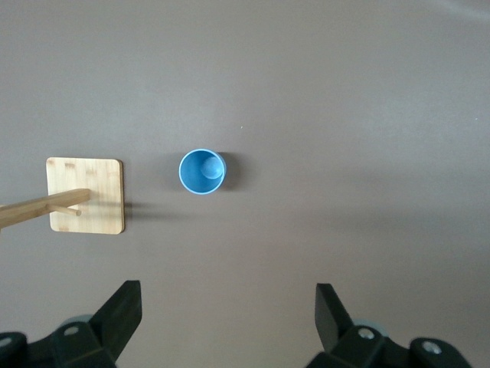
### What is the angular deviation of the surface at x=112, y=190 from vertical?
Approx. 89°

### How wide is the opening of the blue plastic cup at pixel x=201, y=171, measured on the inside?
Approx. 2.9 inches

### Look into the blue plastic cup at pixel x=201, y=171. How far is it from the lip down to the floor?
Approx. 3.6 inches

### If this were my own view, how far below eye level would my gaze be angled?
Approx. 82°

